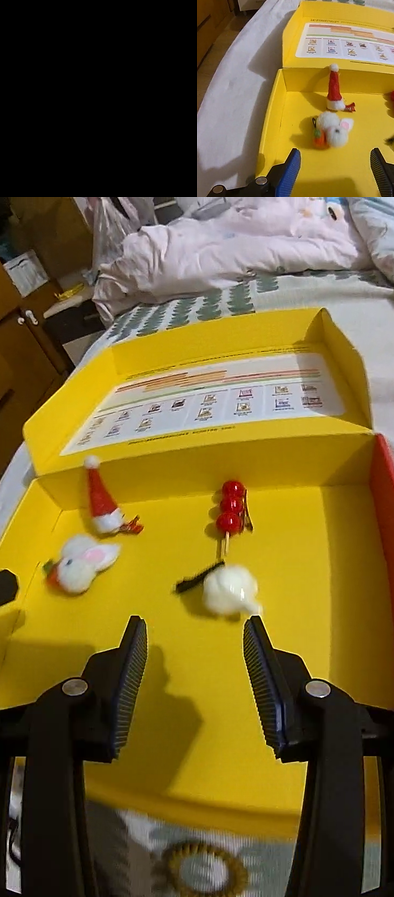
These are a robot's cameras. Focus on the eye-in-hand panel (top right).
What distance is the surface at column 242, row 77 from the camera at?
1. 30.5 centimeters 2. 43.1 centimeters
1

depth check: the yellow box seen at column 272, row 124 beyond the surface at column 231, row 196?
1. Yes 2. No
1

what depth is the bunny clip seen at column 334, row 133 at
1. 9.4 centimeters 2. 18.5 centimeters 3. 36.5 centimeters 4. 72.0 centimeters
2

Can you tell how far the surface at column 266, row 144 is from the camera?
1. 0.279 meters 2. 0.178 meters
2

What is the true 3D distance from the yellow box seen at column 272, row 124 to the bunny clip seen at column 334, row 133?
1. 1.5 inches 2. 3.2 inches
2

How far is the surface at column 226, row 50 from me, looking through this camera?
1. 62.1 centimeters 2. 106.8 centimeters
2

